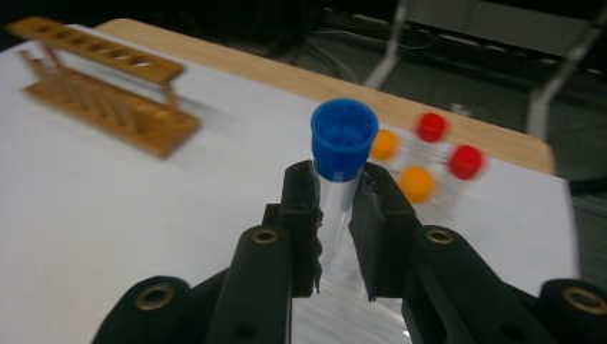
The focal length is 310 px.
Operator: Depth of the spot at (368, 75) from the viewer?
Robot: 163.0 centimeters.
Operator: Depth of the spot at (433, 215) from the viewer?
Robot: 21.8 centimeters.
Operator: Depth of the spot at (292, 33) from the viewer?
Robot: 169.4 centimeters.
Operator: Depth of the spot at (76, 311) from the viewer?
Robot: 24.0 centimeters.
